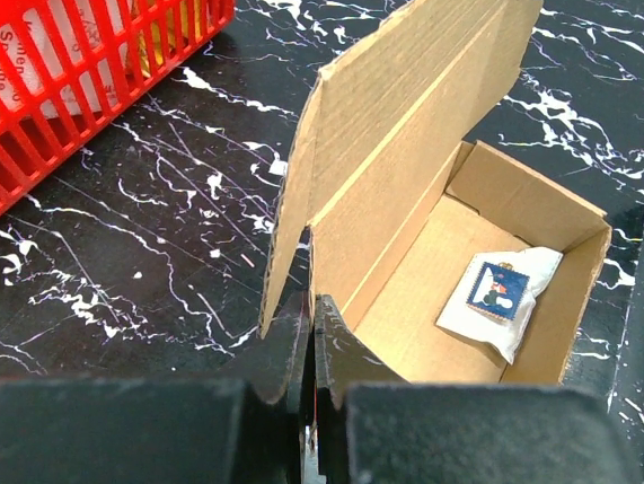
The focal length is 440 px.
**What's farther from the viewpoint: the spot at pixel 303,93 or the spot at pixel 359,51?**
The spot at pixel 303,93

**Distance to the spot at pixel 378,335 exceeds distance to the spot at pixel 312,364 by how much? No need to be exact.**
About 166 millimetres

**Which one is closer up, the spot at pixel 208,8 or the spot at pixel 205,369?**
The spot at pixel 205,369

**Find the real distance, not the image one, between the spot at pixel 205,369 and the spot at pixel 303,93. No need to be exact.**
About 225 millimetres

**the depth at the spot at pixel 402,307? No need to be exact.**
About 271 millimetres

